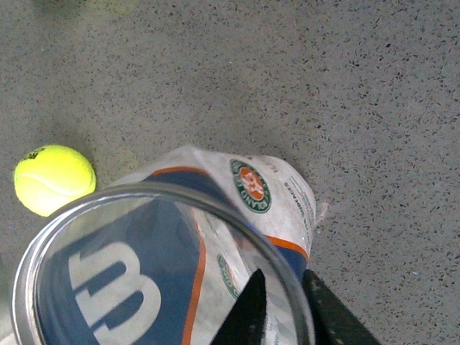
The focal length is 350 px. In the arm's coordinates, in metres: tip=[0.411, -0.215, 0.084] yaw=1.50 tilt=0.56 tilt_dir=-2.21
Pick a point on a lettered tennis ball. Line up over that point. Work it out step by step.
Lettered tennis ball: at (53, 175)
Where the gripper would land: (367, 194)
Gap right in the picture: about -0.254 m
Gap up in the picture: about 0.001 m
Picture right, in the arm's axes = (cos(yaw), sin(yaw)) = (cos(1.50), sin(1.50)) = (0.071, 0.997)
Picture up, in the arm's axes = (-sin(yaw), cos(yaw)) = (-0.997, 0.071)
Move = gap right * picture right + gap up * picture up = -0.254 * (0.071, 0.997) + 0.001 * (-0.997, 0.071) = (-0.019, -0.253) m
Goal = tip + move = (0.411, -0.215) + (-0.019, -0.253) = (0.392, -0.468) m
Length of the move = sqrt((-0.019)^2 + (-0.253)^2) = 0.254 m
Lined up before the move (within 0.02 m)? 0.254 >= 0.02, so no
